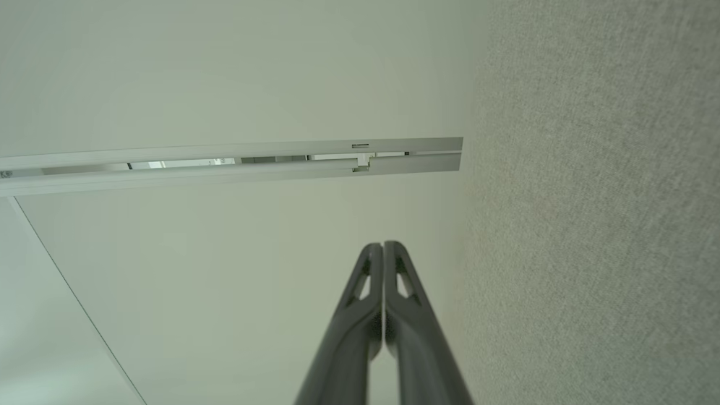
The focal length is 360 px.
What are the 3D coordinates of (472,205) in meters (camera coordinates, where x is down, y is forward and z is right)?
(0.004, 0.386, 0.122)

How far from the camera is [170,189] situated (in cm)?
80.0

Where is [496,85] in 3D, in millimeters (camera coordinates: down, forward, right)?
(-102, 317, 121)

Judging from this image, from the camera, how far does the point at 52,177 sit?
775 millimetres

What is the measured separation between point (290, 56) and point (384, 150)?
25.5 cm

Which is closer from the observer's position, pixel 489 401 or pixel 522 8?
pixel 522 8

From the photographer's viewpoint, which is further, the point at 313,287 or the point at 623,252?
the point at 313,287

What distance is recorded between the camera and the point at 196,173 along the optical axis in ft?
2.551

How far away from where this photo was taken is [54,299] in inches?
36.69

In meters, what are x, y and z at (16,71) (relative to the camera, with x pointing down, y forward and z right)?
(-0.249, 0.679, -0.650)

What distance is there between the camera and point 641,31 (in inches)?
6.21

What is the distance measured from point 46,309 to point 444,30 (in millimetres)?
1206

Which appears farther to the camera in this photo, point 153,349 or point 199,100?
point 153,349

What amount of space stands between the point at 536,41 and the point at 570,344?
20.2 cm

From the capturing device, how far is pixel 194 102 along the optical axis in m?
0.714

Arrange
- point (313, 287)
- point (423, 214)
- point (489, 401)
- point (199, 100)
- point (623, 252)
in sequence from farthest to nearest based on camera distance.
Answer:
point (313, 287) > point (423, 214) > point (199, 100) > point (489, 401) > point (623, 252)

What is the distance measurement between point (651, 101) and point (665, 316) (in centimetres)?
9.4

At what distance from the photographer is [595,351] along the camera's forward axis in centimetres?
18.8

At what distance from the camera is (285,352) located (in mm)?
1066

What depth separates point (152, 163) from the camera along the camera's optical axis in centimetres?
77.3

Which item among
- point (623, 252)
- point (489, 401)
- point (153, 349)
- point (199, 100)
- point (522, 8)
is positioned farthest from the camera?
point (153, 349)

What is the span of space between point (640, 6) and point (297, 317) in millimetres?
984

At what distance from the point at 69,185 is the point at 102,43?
1.076 feet
